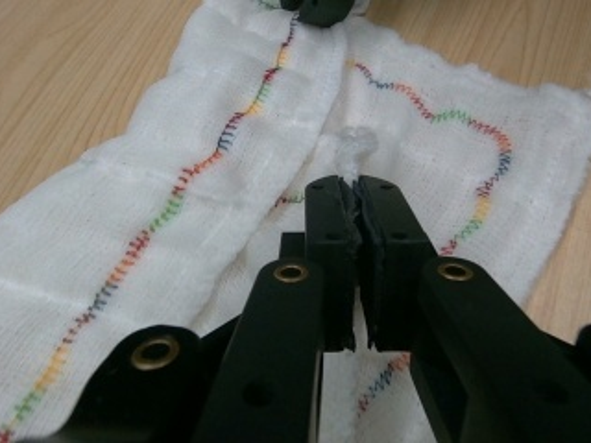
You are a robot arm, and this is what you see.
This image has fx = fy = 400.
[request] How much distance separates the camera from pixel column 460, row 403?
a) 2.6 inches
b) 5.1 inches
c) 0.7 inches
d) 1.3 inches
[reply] a) 2.6 inches
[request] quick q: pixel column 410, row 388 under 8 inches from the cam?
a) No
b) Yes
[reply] b) Yes
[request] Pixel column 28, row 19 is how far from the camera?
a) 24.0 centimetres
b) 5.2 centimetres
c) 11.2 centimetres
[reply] a) 24.0 centimetres
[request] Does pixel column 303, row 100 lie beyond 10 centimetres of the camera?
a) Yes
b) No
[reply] a) Yes
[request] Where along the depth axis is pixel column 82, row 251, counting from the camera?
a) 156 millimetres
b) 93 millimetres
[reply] a) 156 millimetres
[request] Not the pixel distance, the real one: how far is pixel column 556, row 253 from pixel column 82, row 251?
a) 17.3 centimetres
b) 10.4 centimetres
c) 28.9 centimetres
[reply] a) 17.3 centimetres
